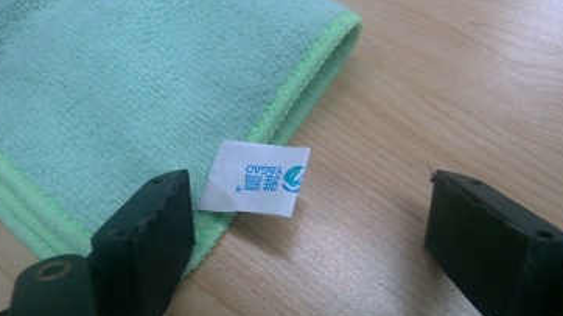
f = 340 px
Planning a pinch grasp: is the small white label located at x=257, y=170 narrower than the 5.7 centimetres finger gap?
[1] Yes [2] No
1

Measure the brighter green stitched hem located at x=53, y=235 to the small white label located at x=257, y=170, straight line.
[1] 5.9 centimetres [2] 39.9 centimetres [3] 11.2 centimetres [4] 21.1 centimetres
1

